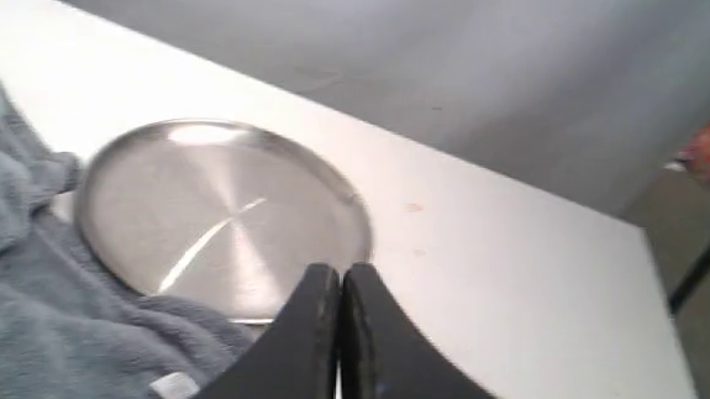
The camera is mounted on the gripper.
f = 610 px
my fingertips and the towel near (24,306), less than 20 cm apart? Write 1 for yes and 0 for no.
0
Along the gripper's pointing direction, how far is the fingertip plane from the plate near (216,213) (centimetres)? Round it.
About 41 cm
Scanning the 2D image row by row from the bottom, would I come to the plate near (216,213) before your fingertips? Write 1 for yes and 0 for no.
0
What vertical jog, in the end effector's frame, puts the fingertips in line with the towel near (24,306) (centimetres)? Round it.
15 cm down
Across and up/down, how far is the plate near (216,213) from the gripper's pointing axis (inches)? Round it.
4 in to the left, then 6 in down
